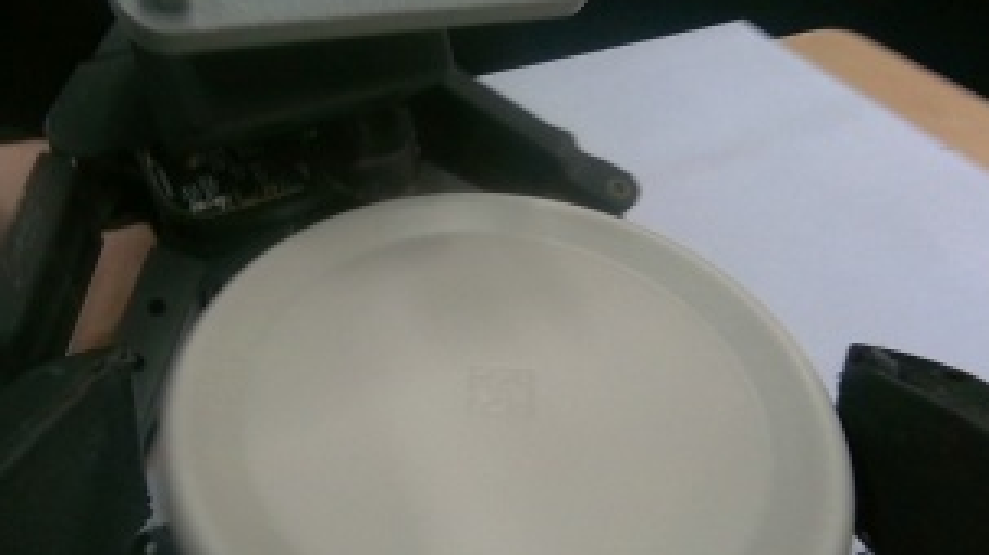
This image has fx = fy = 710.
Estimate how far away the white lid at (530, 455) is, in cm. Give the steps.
Real size ≈ 7.2 cm
Edges: (164, 453), (846, 458)
Apparent size = sqrt((846 - 164)^2 + (458 - 453)^2) = 682 px
Depth = focal length * real size / apparent size = 710 * 7.2 / 682 = 7.5 cm
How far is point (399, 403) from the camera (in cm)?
8.0
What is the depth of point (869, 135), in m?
0.433
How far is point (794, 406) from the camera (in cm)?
8.1
